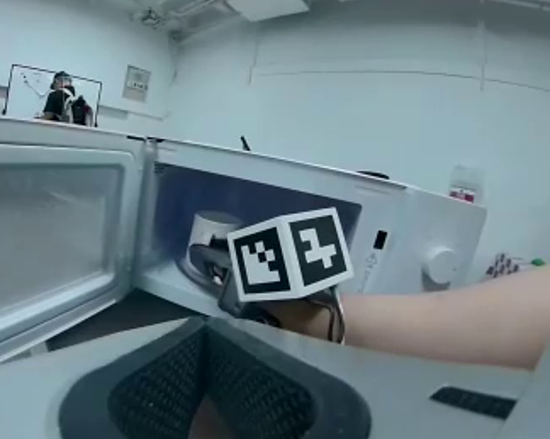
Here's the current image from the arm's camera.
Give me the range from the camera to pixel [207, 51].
3.45 m

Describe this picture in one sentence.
A person's arm reaches in front of an open white microwave with a white cup inside, next to a block with black-and-white markers, in a room with pale walls.

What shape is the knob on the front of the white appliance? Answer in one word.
Round

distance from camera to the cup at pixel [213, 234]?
0.38 m

